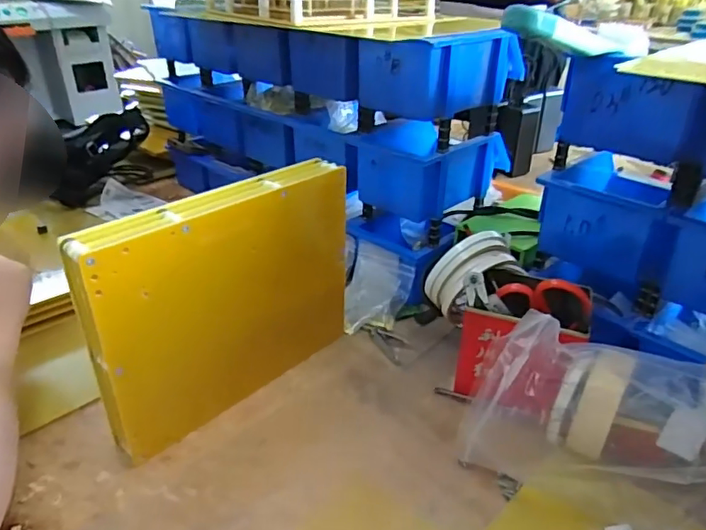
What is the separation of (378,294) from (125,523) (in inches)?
13.27

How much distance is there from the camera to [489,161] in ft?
2.029

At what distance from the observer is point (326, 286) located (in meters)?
0.535

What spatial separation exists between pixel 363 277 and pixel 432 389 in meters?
0.175

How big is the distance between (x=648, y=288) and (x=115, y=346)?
1.452ft

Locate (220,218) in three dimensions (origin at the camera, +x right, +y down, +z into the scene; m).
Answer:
(-0.102, -0.036, 0.404)

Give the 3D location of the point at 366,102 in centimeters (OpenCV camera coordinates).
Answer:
(1.4, -17.7, 57.0)

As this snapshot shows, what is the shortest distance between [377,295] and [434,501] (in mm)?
256

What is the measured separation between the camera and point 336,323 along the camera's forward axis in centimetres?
56.6

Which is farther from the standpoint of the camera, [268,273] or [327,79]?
[327,79]

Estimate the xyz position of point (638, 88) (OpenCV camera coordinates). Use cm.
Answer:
(22.2, -13.7, 40.9)

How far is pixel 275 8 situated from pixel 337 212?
25.5 cm

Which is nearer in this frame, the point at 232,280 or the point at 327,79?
the point at 232,280

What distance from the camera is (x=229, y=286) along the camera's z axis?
17.38 inches

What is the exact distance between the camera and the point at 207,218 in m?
0.395

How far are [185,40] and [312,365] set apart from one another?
1.727 feet

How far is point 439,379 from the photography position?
51.0cm

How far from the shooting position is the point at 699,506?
38.1 cm

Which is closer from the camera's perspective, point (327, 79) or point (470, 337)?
point (470, 337)

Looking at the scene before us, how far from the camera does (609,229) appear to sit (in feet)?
1.522

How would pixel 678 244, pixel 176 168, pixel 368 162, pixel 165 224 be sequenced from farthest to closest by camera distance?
pixel 176 168
pixel 368 162
pixel 678 244
pixel 165 224

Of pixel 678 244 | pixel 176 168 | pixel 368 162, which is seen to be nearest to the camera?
pixel 678 244

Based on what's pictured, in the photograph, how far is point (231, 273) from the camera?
0.436m
